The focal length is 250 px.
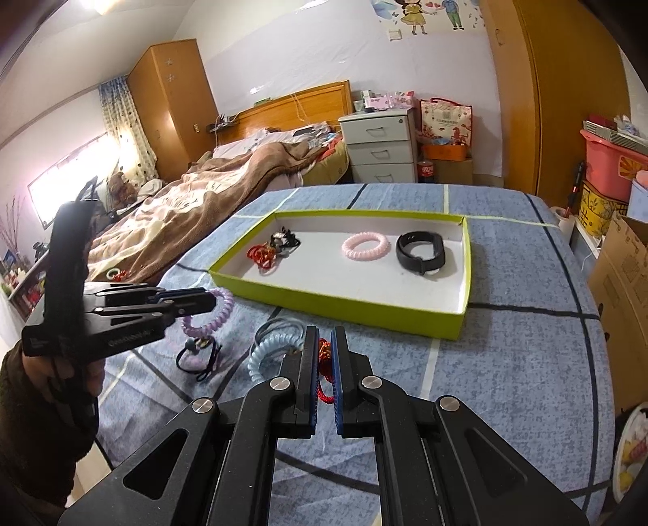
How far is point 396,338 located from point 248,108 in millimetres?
2460

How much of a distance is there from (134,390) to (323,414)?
0.699 feet

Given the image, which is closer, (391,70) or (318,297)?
(318,297)

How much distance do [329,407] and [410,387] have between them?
0.194ft

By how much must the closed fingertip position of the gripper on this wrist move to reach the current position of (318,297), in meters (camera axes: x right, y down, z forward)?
(-0.004, -0.014, 0.080)

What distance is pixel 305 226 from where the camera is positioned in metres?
0.363

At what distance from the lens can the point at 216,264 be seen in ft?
0.965

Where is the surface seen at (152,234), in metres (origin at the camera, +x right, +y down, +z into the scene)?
(-0.610, -0.134, 0.740)

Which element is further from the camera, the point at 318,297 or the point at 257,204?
the point at 257,204

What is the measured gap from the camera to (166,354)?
229 millimetres

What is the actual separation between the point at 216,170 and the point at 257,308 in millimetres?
1578

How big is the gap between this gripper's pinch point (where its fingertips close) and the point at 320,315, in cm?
9.9

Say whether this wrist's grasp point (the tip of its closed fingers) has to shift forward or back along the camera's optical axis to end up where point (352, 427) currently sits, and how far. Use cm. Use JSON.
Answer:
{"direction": "back", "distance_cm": 6.8}

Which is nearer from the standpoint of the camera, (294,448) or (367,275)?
(294,448)

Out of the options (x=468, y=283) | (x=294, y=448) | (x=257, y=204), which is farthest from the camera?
(x=257, y=204)

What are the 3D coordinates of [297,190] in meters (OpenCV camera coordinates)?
(-0.055, -0.178, 0.528)

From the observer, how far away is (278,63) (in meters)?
1.515

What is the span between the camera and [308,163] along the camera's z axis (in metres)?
1.164

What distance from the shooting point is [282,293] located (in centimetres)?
23.2

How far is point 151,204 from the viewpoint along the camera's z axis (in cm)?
134.9

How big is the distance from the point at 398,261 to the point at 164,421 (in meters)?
0.287

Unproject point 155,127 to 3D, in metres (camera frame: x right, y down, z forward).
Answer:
(-1.738, -1.509, 1.837)

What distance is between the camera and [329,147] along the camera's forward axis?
134.3 cm

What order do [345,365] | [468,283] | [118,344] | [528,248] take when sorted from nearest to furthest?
[345,365], [118,344], [468,283], [528,248]

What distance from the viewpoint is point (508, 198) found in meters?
0.313

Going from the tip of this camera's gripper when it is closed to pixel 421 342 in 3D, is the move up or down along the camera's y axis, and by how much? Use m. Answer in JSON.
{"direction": "down", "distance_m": 0.020}

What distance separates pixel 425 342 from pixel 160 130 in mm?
2819
